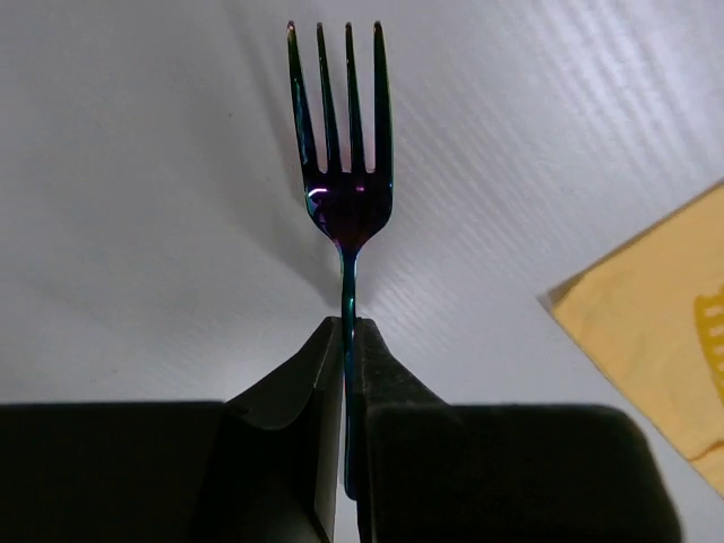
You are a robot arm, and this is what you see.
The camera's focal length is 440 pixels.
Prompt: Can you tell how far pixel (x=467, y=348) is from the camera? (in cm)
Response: It's 16.7 centimeters away.

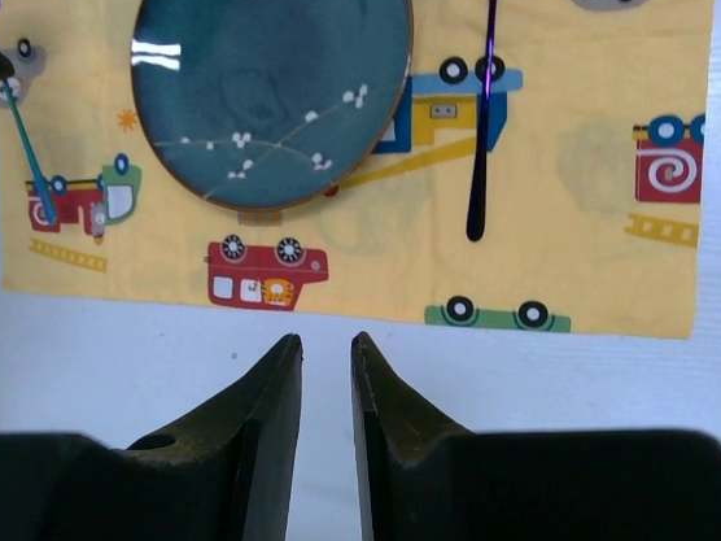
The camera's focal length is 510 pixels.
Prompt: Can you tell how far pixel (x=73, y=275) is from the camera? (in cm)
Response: It's 44.4 centimeters away.

